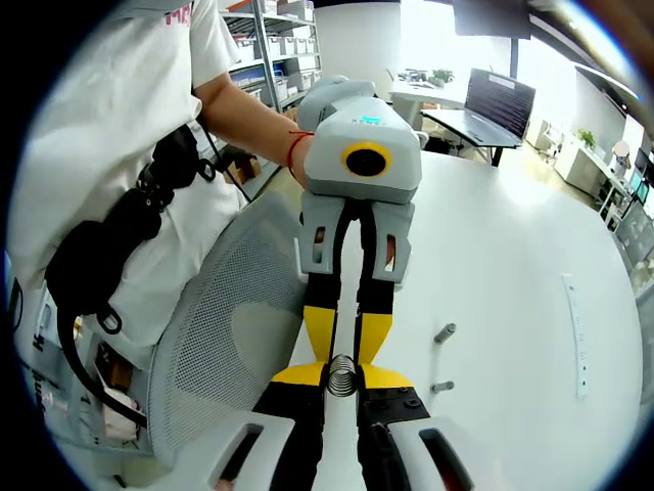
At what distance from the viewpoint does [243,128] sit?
0.734 ft

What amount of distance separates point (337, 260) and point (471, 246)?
1.189 feet

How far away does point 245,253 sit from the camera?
304 millimetres

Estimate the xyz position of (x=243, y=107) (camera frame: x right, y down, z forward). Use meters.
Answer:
(-0.123, -0.201, 0.215)

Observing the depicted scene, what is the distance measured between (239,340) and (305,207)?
0.233 m

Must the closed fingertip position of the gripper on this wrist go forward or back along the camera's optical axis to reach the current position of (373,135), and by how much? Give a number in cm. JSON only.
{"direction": "back", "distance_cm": 2.7}

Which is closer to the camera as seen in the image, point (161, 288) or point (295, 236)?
point (161, 288)

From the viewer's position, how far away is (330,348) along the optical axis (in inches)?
5.04

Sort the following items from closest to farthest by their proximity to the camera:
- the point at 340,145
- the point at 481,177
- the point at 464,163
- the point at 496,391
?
the point at 340,145 → the point at 496,391 → the point at 481,177 → the point at 464,163

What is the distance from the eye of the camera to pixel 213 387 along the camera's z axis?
221 millimetres

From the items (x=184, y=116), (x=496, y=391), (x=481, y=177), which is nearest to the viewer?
(x=184, y=116)

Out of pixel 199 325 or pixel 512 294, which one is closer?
pixel 199 325

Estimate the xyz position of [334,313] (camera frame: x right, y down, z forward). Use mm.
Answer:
(-1, 33, 132)

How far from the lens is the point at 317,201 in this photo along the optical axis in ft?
0.508

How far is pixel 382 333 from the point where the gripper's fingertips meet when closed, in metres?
0.030

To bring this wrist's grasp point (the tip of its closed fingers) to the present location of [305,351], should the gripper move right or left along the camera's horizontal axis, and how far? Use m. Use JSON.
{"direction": "left", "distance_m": 0.052}

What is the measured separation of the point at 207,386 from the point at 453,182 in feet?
2.268

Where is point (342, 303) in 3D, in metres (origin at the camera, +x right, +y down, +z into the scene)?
(0.010, 0.069, 0.344)

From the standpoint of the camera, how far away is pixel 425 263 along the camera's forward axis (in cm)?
37.2

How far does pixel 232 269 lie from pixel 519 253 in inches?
22.16

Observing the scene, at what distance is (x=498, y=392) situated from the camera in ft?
0.715

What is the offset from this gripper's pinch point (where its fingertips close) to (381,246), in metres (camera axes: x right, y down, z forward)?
(0.027, -0.072, 0.021)

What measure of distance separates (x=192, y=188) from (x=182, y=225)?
5.0 centimetres

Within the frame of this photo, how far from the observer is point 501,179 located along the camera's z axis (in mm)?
519

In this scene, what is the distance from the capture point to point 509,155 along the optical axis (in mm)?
2070

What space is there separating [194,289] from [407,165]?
275mm

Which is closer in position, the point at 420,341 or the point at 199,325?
the point at 199,325
